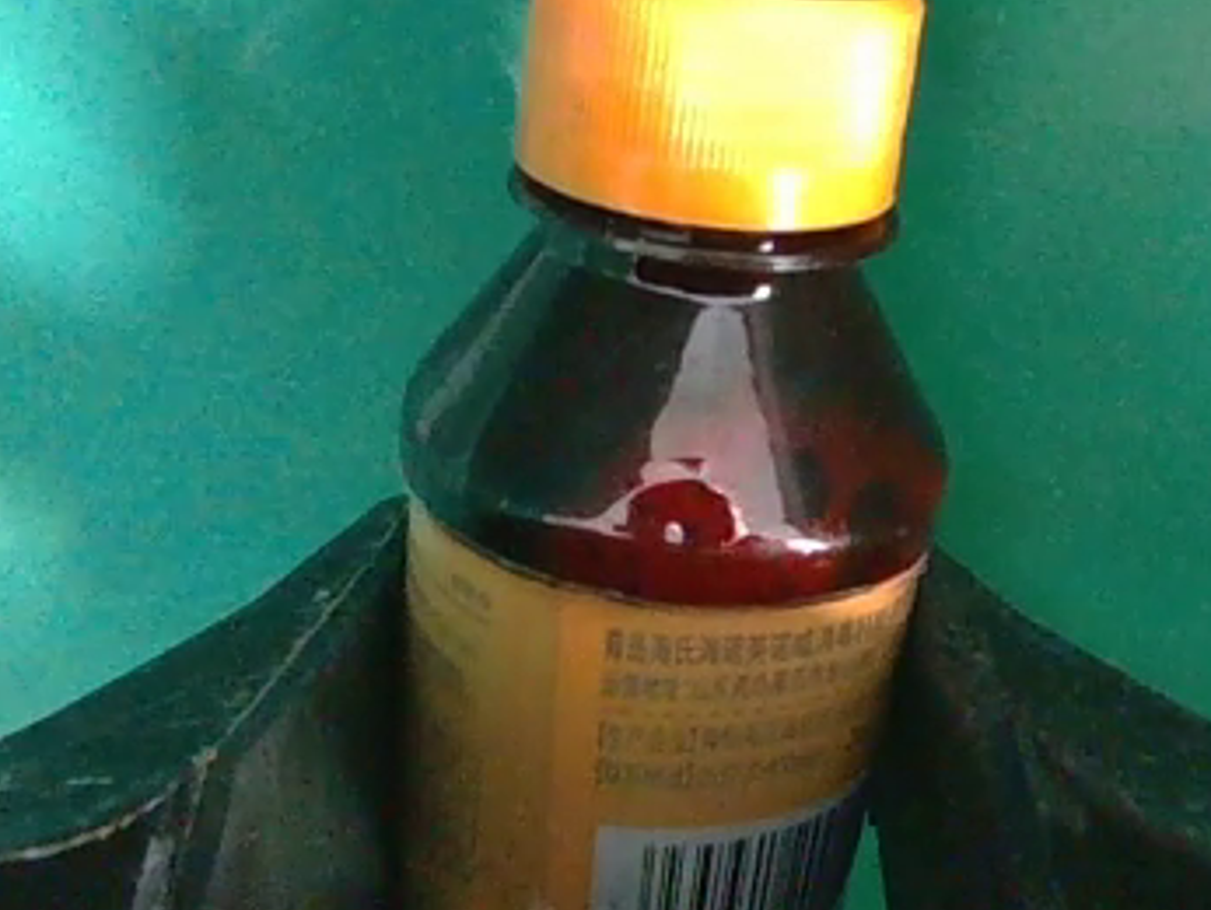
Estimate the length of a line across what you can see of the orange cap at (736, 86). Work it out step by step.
Physical size ≈ 2.6 cm
Opposite edges: (527, 57), (905, 111)
Size in the image = √((905 - 527)² + (111 - 57)²) = 382 px
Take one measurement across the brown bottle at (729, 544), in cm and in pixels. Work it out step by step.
Physical size ≈ 3.8 cm
Opposite edges: (409, 541), (924, 547)
Size in the image = √((924 - 409)² + (547 - 541)²) = 515 px
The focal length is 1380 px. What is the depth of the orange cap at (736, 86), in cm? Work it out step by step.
Distance from the camera = focal length × physical size / size in the image = 1380 × 2.6 / 382 = 9.4 cm
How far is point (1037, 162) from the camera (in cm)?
11.7
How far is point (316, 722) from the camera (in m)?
0.097
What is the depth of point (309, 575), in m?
0.118
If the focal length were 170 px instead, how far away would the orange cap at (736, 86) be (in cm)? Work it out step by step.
Distance from the camera = focal length × physical size / size in the image = 170 × 2.6 / 382 = 1.2 cm
